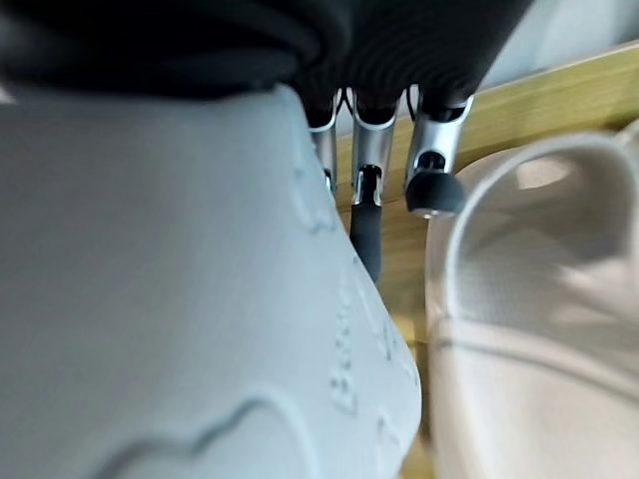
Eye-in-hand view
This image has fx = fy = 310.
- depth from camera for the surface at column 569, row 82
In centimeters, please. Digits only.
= 19.0
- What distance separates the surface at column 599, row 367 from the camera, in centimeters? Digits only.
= 16.2
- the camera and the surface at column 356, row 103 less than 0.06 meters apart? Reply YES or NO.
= NO.
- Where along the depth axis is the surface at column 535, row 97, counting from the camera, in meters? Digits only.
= 0.200
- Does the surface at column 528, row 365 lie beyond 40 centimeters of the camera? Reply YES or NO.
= NO.
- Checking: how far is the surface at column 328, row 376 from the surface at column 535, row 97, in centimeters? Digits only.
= 23.4
